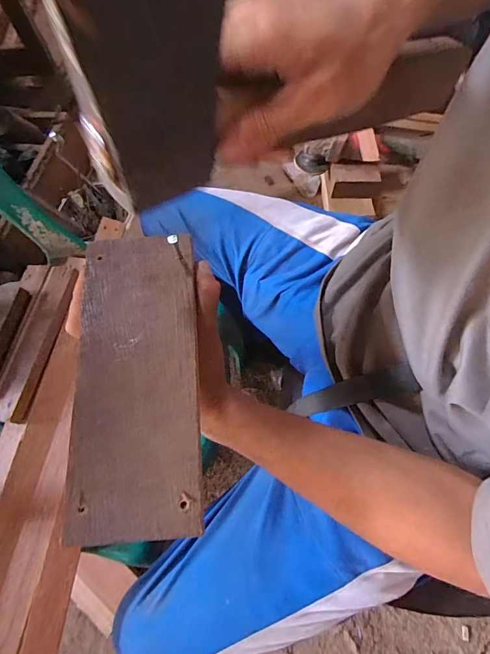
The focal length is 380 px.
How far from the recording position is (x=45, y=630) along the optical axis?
392 millimetres

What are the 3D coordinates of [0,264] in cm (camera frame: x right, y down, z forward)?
(-68.1, -17.3, 105.1)

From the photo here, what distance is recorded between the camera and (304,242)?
48.2 centimetres

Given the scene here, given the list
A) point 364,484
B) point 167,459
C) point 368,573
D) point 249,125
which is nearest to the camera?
point 249,125

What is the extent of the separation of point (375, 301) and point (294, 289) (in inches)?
5.01

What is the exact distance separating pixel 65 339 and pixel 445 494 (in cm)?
45.6

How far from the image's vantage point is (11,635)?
38.7 centimetres

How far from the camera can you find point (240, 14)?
0.594ft

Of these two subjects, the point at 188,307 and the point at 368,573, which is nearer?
the point at 188,307

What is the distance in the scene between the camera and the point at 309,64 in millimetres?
189

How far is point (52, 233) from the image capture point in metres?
0.53

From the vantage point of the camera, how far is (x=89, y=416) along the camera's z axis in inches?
9.57

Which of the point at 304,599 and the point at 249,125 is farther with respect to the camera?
the point at 304,599

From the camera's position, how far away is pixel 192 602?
1.268ft

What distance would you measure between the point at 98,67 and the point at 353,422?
33.5cm

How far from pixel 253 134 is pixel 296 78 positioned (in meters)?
0.03

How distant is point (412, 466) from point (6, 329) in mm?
487

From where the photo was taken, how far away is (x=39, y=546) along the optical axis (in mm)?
417

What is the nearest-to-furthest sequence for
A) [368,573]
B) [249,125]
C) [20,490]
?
[249,125]
[368,573]
[20,490]

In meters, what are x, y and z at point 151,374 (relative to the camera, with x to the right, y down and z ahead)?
(-0.064, 0.032, 0.256)

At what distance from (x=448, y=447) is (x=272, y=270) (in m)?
0.29

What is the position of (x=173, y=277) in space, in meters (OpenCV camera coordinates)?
(-0.054, -0.037, 0.282)

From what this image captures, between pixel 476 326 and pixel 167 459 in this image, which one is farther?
pixel 476 326
